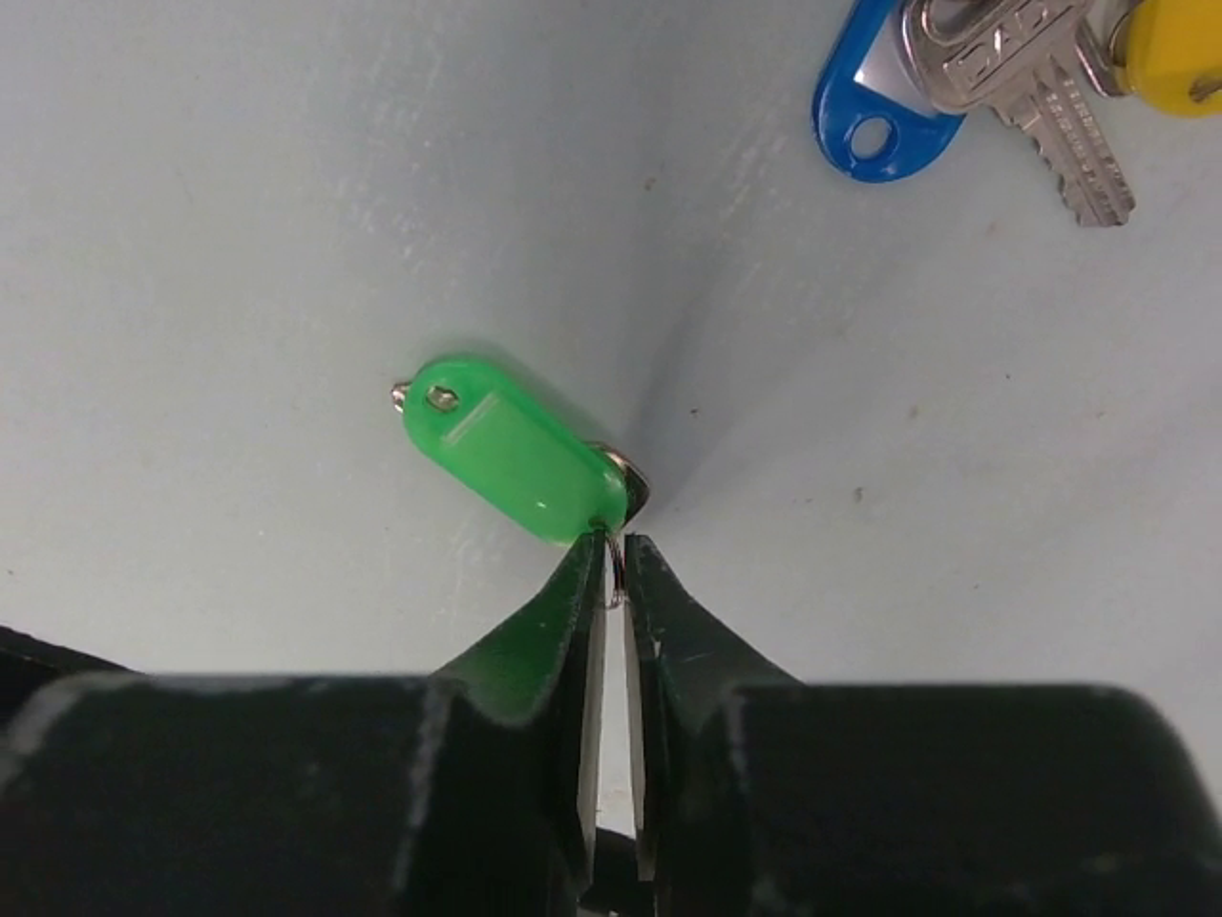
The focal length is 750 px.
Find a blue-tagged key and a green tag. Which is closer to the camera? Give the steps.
Blue-tagged key: pixel (881, 132), depth ≈ 11.2 cm
Green tag: pixel (468, 415), depth ≈ 13.7 cm
Comparison: 11.2 < 13.7
Closer to the camera: blue-tagged key
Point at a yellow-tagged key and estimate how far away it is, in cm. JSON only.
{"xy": [1173, 67], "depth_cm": 10.2}
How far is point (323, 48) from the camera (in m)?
0.11
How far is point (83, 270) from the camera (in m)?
0.12
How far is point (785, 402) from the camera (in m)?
0.14
